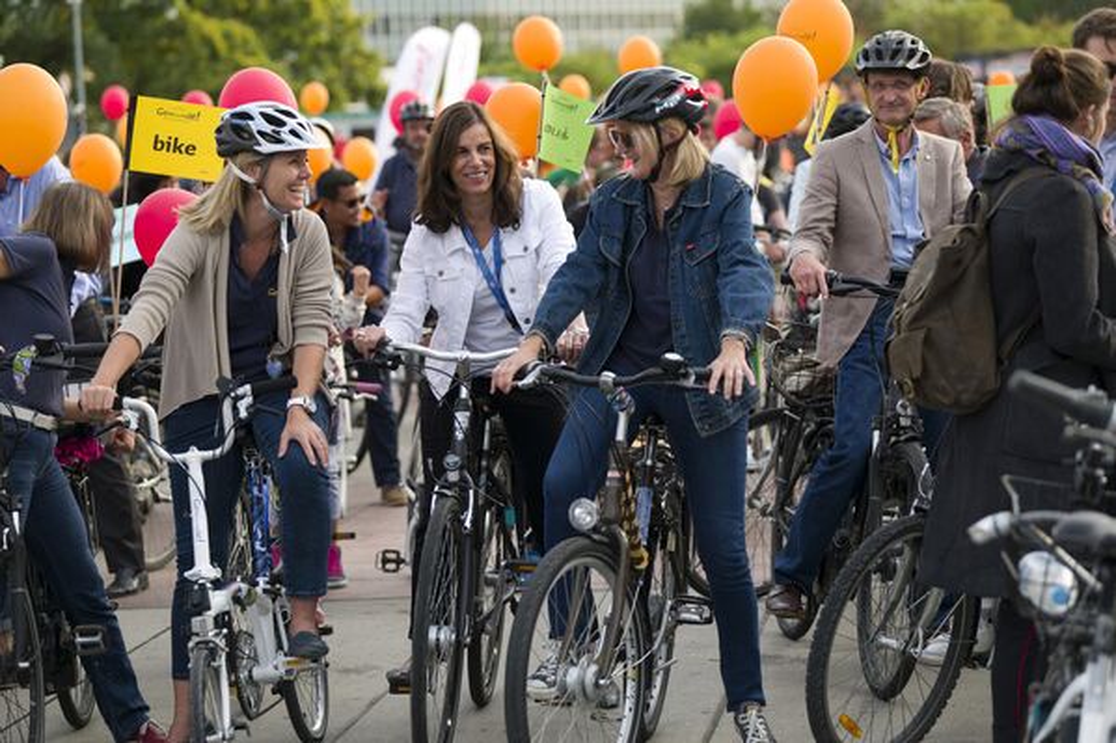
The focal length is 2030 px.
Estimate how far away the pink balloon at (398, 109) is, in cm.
1817.2
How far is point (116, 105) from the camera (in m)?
19.422
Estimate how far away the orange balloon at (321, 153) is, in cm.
1228.9
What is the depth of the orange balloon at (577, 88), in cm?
1926.6
